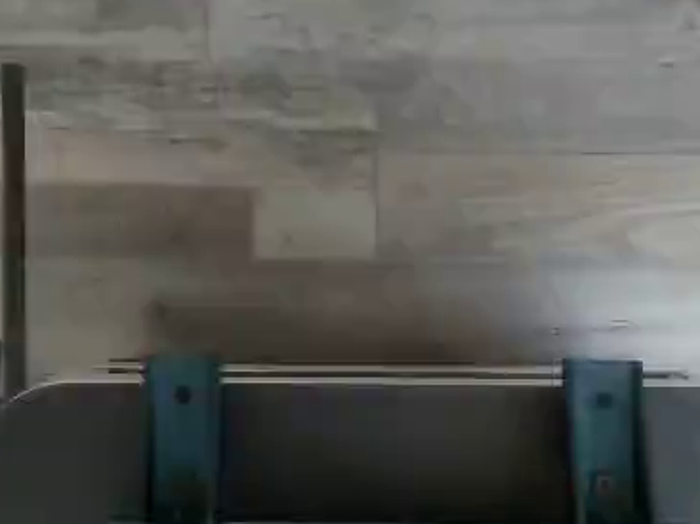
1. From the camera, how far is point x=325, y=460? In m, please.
0.679
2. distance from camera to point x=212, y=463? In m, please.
0.645
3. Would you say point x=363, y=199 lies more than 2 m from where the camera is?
no
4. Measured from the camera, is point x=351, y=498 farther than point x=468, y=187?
no
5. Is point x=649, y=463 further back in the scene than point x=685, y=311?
no
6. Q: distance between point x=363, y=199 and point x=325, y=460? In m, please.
0.355
